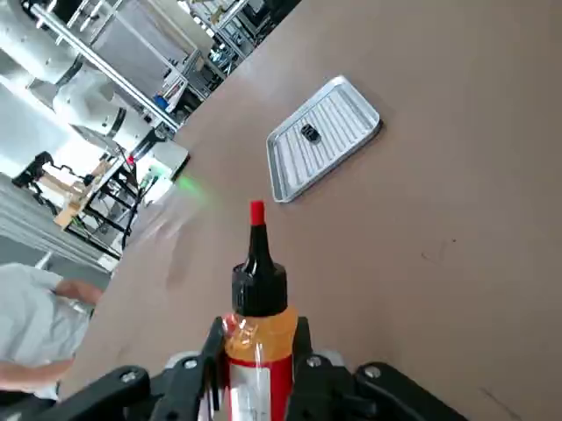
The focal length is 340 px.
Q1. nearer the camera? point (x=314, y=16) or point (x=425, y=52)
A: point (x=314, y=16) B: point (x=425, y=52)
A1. B

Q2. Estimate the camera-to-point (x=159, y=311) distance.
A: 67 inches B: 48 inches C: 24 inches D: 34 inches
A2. C

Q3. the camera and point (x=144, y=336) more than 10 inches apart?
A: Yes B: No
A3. A

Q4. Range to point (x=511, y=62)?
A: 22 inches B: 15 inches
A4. B

